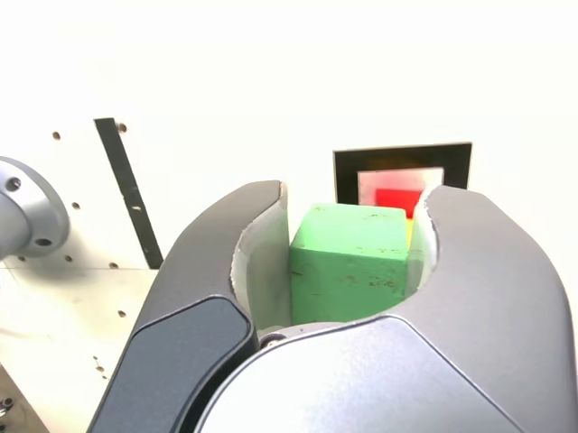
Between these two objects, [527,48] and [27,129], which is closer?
[527,48]

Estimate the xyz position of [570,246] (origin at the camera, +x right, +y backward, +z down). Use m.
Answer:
(0.220, -0.270, 0.023)

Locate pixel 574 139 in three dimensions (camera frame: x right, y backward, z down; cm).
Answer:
(19.4, -23.5, -5.2)

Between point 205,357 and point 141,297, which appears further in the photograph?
point 141,297

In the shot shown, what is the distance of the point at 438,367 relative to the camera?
0.174 ft

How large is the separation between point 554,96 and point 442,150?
0.073 metres

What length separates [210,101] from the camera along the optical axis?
26.2 centimetres

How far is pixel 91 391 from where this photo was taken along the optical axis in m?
0.479

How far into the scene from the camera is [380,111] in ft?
0.810

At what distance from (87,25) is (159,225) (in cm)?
16.5

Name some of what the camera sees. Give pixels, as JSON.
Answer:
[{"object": "green cube", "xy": [349, 262]}]

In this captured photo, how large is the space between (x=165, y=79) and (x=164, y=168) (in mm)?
71

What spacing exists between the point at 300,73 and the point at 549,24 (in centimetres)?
15.2

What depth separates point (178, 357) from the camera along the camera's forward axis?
0.063m

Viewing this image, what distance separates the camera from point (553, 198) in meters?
0.255

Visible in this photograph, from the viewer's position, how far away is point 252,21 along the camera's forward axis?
23.3cm

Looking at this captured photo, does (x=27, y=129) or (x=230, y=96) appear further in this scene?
(x=27, y=129)

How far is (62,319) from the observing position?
0.414 metres
